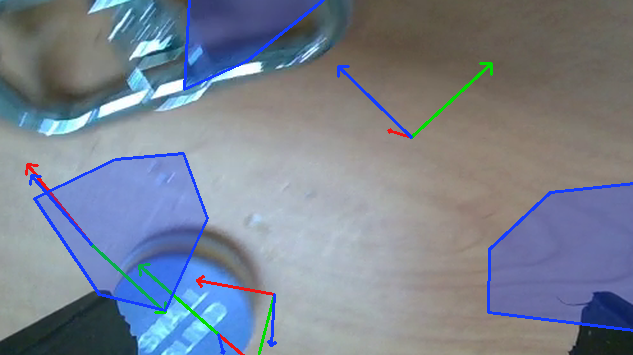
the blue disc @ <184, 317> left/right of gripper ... Left.
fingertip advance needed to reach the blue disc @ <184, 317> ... 5.0 cm.
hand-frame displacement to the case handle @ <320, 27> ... Left: 0.9 cm, then up: 4.0 cm, then forward: 6.7 cm.
